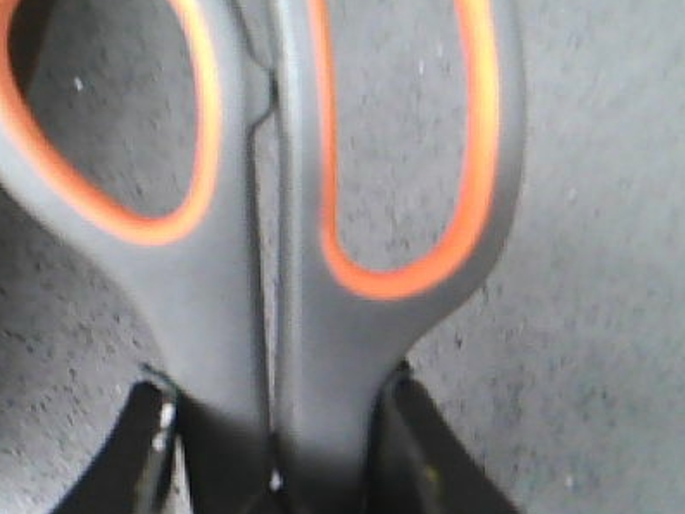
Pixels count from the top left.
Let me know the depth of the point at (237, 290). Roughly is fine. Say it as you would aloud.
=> One hundred nine millimetres
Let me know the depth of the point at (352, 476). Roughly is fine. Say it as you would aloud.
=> One hundred fifteen millimetres
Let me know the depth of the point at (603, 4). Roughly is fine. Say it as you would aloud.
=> Four hundred two millimetres
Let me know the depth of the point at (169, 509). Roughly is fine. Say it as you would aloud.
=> One hundred millimetres
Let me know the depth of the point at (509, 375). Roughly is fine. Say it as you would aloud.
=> Three hundred fifty-nine millimetres
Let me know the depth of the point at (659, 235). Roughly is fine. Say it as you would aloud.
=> Three hundred eighty millimetres
